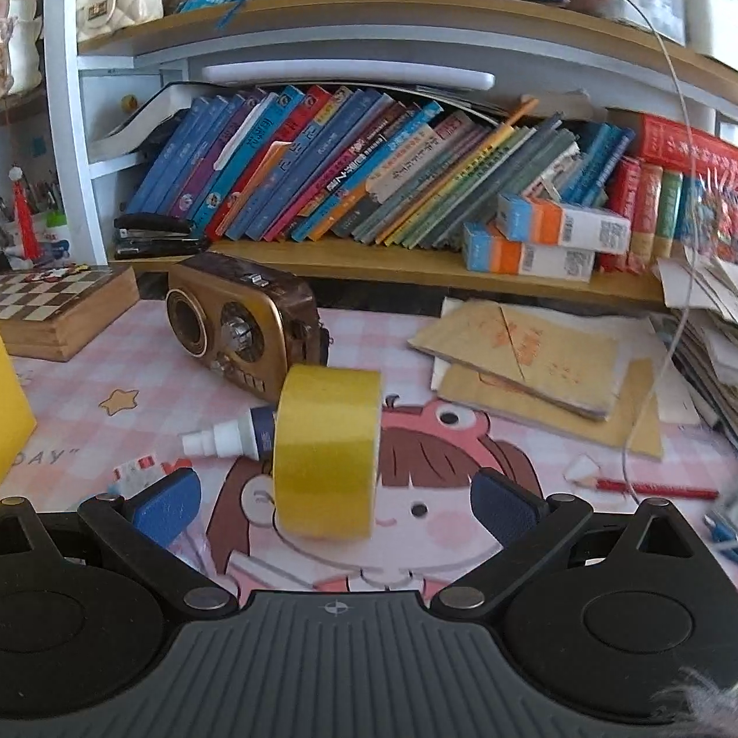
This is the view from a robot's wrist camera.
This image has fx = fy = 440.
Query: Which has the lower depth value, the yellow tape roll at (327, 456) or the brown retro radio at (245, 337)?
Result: The yellow tape roll
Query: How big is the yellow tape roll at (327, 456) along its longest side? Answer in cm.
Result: Approx. 8.1 centimetres
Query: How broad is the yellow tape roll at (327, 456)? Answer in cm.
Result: Approx. 4.4 centimetres
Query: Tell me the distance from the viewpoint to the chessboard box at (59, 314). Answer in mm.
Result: Approx. 369 millimetres
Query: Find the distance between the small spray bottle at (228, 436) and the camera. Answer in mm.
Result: Approx. 259 millimetres
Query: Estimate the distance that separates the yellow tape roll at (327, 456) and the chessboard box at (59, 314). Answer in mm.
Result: Approx. 343 millimetres
